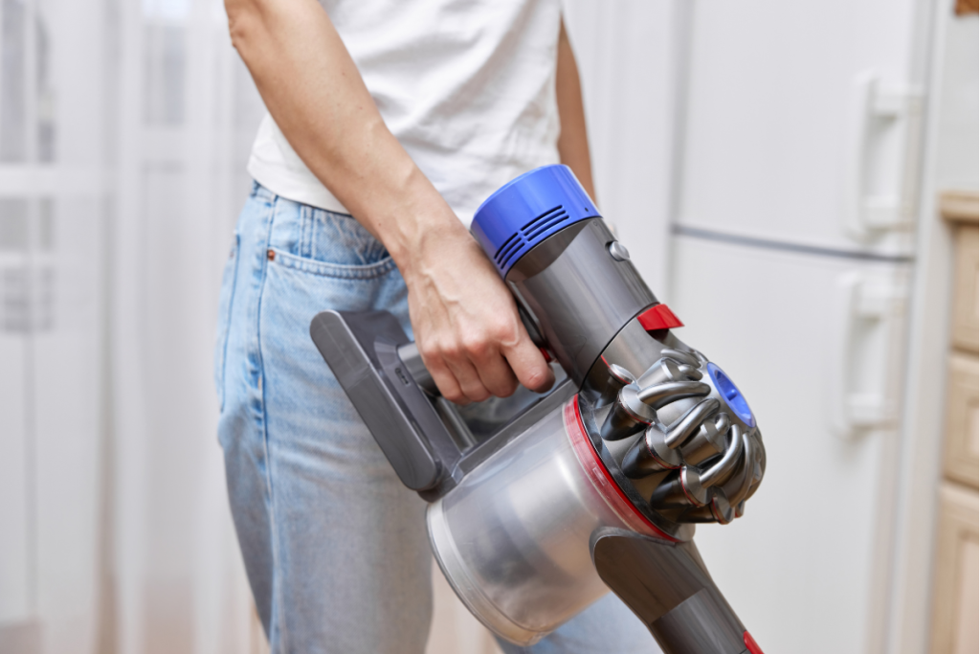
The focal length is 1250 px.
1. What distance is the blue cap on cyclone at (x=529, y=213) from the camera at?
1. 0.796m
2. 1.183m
1
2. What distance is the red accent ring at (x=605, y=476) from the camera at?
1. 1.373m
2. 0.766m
2
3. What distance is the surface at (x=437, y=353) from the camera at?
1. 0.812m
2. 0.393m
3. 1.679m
1
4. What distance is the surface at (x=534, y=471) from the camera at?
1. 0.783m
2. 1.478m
1
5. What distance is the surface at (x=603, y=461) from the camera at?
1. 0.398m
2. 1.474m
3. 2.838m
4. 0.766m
4
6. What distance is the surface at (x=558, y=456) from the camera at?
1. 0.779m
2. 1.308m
1
